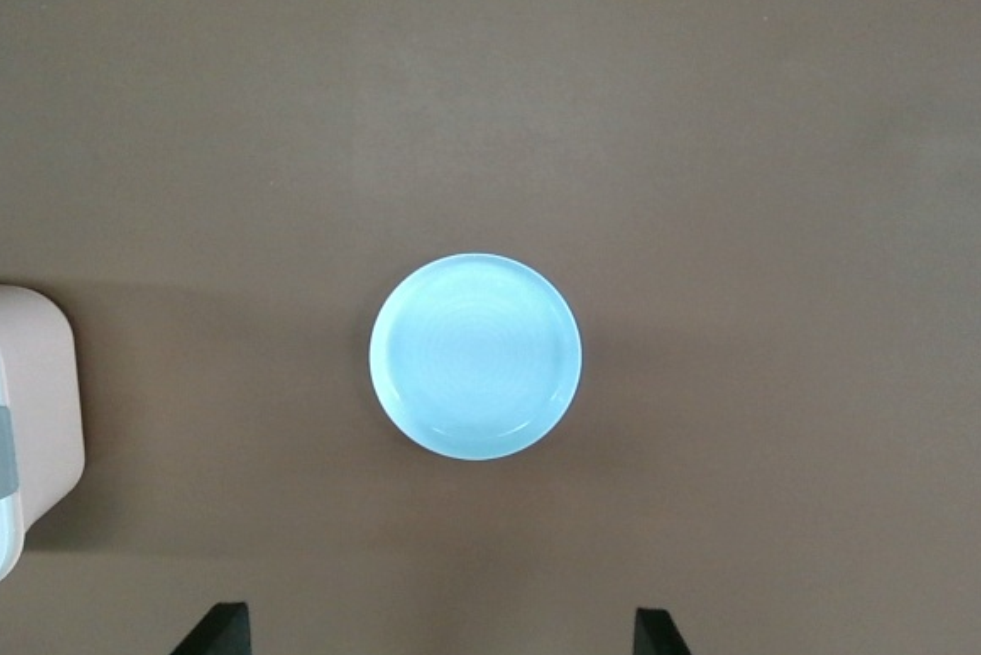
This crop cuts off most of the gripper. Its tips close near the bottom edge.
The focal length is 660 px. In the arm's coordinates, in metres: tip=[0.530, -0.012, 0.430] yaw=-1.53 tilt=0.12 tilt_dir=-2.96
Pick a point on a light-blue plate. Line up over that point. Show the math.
Light-blue plate: pixel (474, 339)
Spot straight below the gripper: (466, 341)
Gap right in the image ≈ 0.008 m
Gap up in the image ≈ 0.003 m
Image right, in the arm's axes = (cos(yaw), sin(yaw)) = (cos(-1.53), sin(-1.53)) = (0.041, -0.999)
Image up, in the arm's axes = (-sin(yaw), cos(yaw)) = (0.999, 0.041)
Move = gap right × image right + gap up × image up = 0.008 × (0.041, -0.999) + 0.003 × (0.999, 0.041) = (0.003, -0.008) m
New position = tip + move = (0.530, -0.012) + (0.003, -0.008) = (0.533, -0.020) m
Distance to move = √(0.003² + (-0.008)²) = 0.009 m
Already lined up (within 0.02 m)? 0.009 < 0.02, so yes
